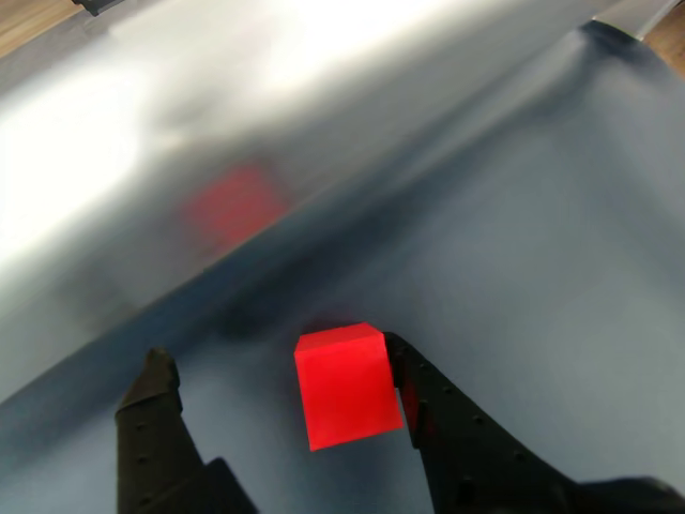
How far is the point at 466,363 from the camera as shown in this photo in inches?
5.59

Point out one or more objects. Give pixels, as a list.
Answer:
- red cube (346, 384)

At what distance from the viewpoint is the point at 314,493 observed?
5.23 inches
